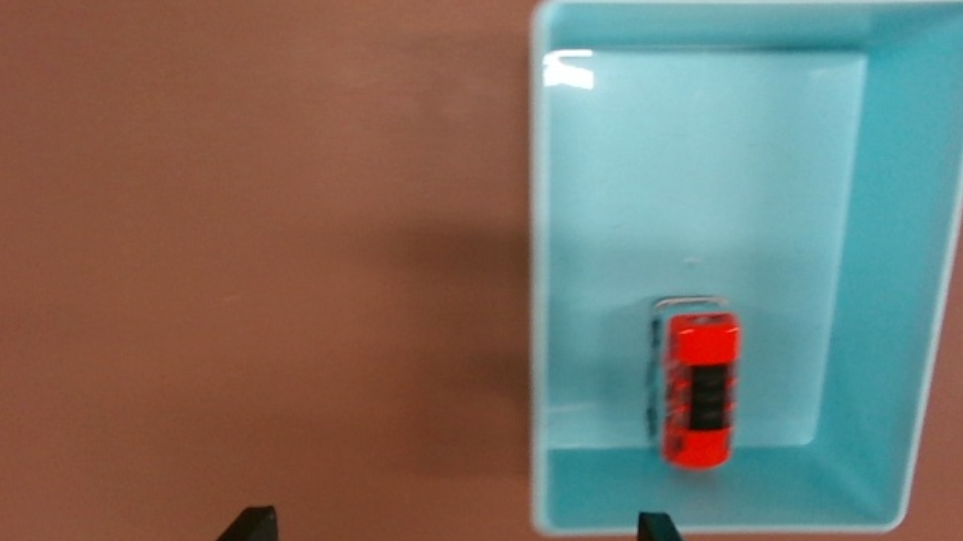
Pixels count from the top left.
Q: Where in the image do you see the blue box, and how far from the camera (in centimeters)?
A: x=540, y=399, 38 cm
